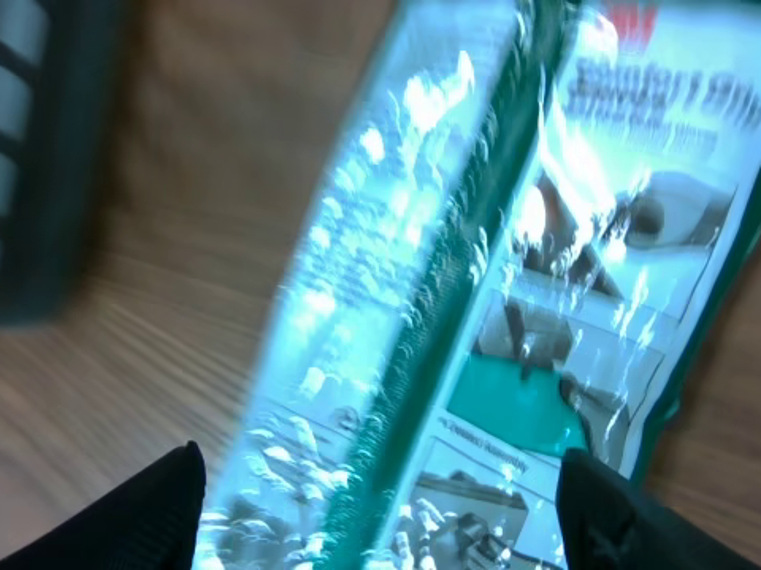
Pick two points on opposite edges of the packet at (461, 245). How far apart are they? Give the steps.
True size ≈ 12.7 cm
Endpoints: (328, 183), (693, 354)
Apparent size = √((693 - 328)² + (354 - 183)²) = 403 px
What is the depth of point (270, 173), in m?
0.22
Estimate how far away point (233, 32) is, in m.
0.24
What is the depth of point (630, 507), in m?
0.07
